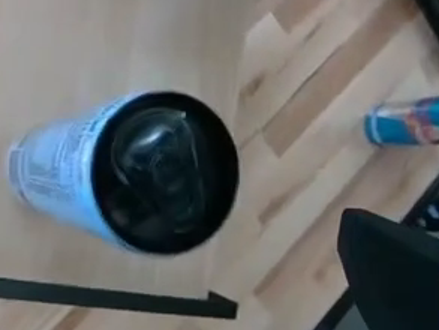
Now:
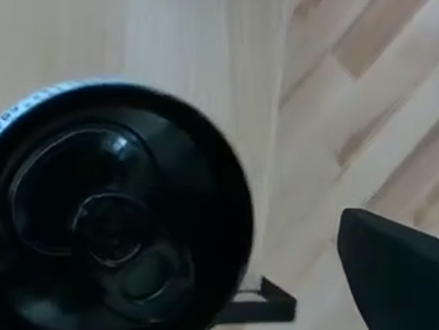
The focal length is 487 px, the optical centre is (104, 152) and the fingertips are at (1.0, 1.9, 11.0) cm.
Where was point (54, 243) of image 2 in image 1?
[135, 179]
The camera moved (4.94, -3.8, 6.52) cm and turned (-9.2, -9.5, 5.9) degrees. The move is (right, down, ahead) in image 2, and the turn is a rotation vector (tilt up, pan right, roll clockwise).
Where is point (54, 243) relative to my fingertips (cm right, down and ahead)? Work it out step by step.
In image 1: (135, 179)
Lens distortion: small
Corrected for the turn = (135, 179) rotated by (9.2, 9.5, -5.9) degrees = (217, 93)
Shift in x = 217 - 54 = 163 px
Pixels from centre = 217 - 104 = 113 px
Depth = (focal length * move right - pixels from centre * move ahead) / shift = (487 * 4.94 - 113 * 6.52) / 163 = (2405.78 - 736.76) / 163 = 1669.02 / 163 = 10.2 cm
Right of the camera = (x - centre x) * depth / focal length = (54 - 104) * 10.2 / 487 = -1.0 cm
Down from the camera = (y - centre y) * depth / focal length = (243 - 152) * 10.2 / 487 = 1.9 cm
From the fingertips = (right, down, depth) - fingertips = (-1.0, 1.9, 10.2) - (1.0, 1.9, 11.0) = (-2.0, 0.0, -0.8) cm
Between the fingers? maybe
